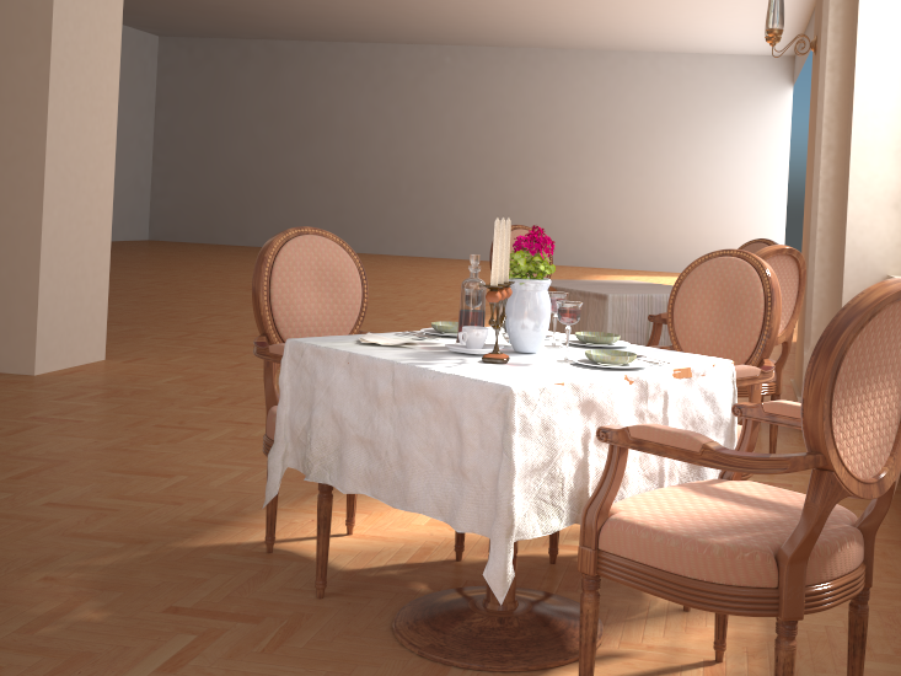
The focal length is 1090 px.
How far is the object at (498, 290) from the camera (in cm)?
241.0
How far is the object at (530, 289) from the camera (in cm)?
258.9
